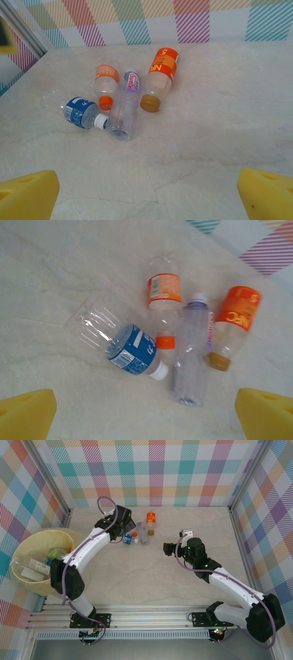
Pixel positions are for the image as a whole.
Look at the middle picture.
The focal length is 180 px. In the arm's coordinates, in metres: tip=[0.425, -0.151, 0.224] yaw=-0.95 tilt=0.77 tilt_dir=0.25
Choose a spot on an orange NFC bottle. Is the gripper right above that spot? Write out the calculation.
Orange NFC bottle: pixel (238, 312)
Going straight down, the gripper lands at: (101, 383)
Error right in the picture ≈ 0.210 m
Error up in the picture ≈ 0.114 m
Picture right, in the arm's axes = (cos(yaw), sin(yaw)) = (cos(-0.95), sin(-0.95)) = (0.582, -0.813)
Picture up, in the arm's axes = (-sin(yaw), cos(yaw)) = (0.813, 0.582)
Move = error right × picture right + error up × picture up = 0.210 × (0.582, -0.813) + 0.114 × (0.813, 0.582) = (0.215, -0.104) m
Target = tip + move = (0.425, -0.151) + (0.215, -0.104) = (0.640, -0.255) m
Length of the move = √(0.215² + (-0.104)²) = 0.239 m
Lined up (within 0.02 m)? 0.239 ≥ 0.02, so no
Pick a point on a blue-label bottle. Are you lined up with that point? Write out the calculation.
Blue-label bottle: pixel (132, 349)
Going straight down, the gripper lands at: (101, 383)
Error right in the picture ≈ 0.029 m
Error up in the picture ≈ 0.044 m
Picture right, in the arm's axes = (cos(yaw), sin(yaw)) = (cos(-0.95), sin(-0.95)) = (0.582, -0.813)
Picture up, in the arm's axes = (-sin(yaw), cos(yaw)) = (0.813, 0.582)
Move = error right × picture right + error up × picture up = 0.029 × (0.582, -0.813) + 0.044 × (0.813, 0.582) = (0.053, 0.002) m
Target = tip + move = (0.425, -0.151) + (0.053, 0.002) = (0.478, -0.149) m
Length of the move = √(0.053² + 0.002²) = 0.053 m
Lined up (within 0.02 m)? 0.053 ≥ 0.02, so no
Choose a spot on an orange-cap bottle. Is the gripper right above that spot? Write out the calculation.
Orange-cap bottle: pixel (164, 295)
Going straight down, the gripper lands at: (101, 383)
Error right in the picture ≈ 0.077 m
Error up in the picture ≈ 0.126 m
Picture right, in the arm's axes = (cos(yaw), sin(yaw)) = (cos(-0.95), sin(-0.95)) = (0.582, -0.813)
Picture up, in the arm's axes = (-sin(yaw), cos(yaw)) = (0.813, 0.582)
Move = error right × picture right + error up × picture up = 0.077 × (0.582, -0.813) + 0.126 × (0.813, 0.582) = (0.147, 0.011) m
Target = tip + move = (0.425, -0.151) + (0.147, 0.011) = (0.572, -0.140) m
Length of the move = √(0.147² + 0.011²) = 0.147 m
Lined up (within 0.02 m)? 0.147 ≥ 0.02, so no
